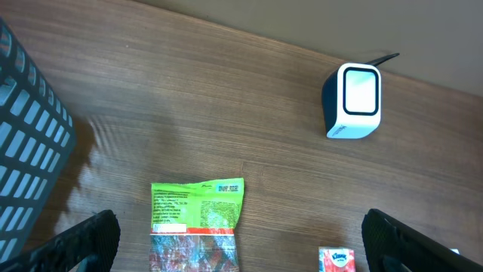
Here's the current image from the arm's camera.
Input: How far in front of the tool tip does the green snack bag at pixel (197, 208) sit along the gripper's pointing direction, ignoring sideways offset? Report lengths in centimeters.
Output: 20.8 cm
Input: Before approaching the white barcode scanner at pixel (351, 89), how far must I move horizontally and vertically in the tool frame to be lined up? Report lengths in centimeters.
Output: Right: 19.4 cm, then down: 4.2 cm
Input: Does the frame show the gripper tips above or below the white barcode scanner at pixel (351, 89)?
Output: Below
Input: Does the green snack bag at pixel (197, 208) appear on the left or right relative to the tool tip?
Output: Left
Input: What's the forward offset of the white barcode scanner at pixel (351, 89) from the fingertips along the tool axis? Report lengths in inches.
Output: 13.8 in
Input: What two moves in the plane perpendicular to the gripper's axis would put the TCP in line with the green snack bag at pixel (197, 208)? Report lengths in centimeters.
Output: Left: 6.4 cm, then down: 18.2 cm
